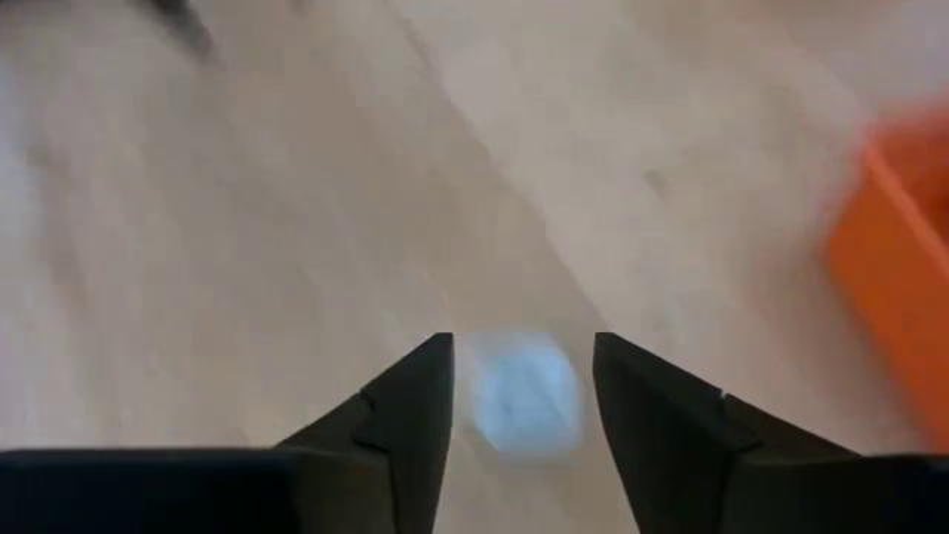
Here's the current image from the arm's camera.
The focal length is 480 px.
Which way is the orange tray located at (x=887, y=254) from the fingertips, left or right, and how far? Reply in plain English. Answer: The TCP must translate sideways to align with the orange tray located at (x=887, y=254), by 11.9cm right.
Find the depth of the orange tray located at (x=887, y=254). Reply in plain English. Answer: Measured from the camera, the orange tray located at (x=887, y=254) is 15.0cm away.
